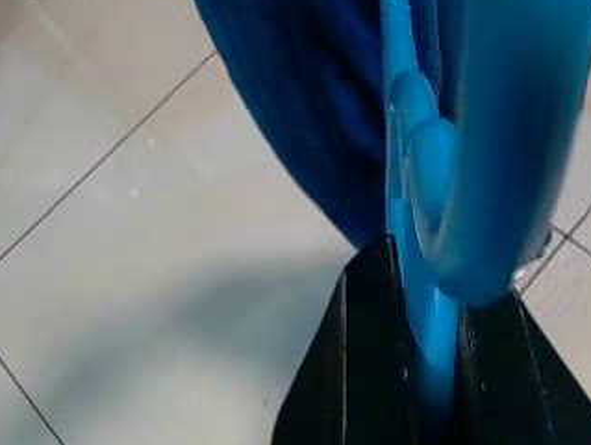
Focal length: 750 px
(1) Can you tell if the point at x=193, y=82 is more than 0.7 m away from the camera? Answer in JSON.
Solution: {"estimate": true}
